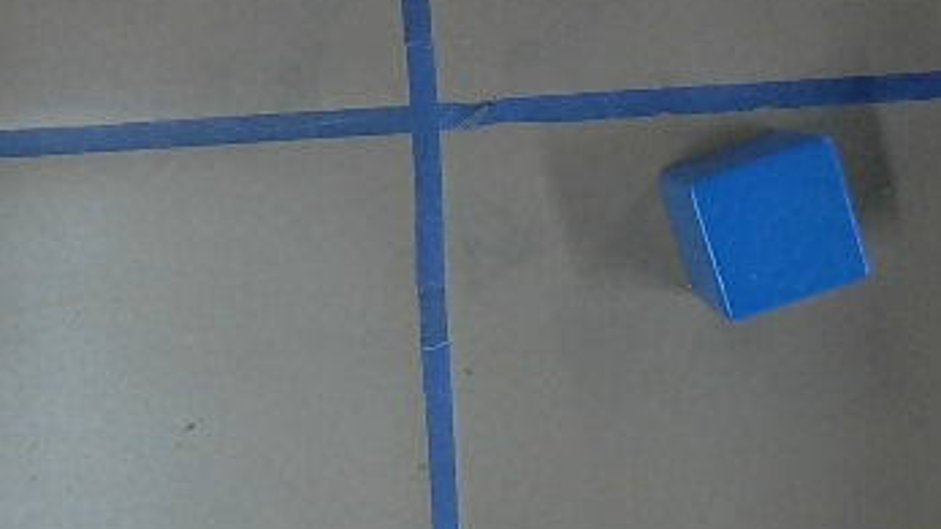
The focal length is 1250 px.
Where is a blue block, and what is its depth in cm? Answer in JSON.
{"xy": [763, 218], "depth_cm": 41.0}
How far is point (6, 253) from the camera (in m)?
0.46
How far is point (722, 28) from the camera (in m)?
0.45
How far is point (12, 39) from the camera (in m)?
0.45
